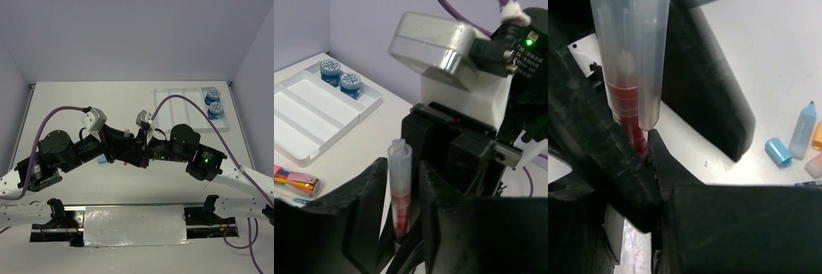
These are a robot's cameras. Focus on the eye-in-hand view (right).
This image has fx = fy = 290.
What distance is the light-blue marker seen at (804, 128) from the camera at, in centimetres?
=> 44.7 centimetres
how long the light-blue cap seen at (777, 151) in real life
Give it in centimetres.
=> 4.6 centimetres
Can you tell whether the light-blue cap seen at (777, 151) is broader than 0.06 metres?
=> no
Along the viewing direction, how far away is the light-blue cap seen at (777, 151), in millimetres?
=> 434 millimetres
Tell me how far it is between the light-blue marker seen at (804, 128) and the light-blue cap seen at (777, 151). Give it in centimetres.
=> 6.0 centimetres
